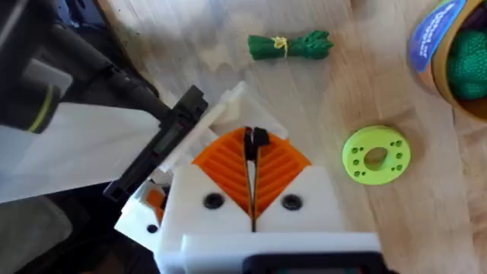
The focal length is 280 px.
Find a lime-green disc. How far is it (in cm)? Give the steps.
Position in the image: (376, 138)
Edge pixels: (342, 155), (410, 155)
Size in the image = 410 - 342 = 68 px
Real size ≈ 9.2 cm
Depth = focal length · real size / size in the image = 280 · 9.2 / 68 = 37.9 cm
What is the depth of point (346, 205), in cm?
45.1
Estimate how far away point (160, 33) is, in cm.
36.5
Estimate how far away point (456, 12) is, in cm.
26.0
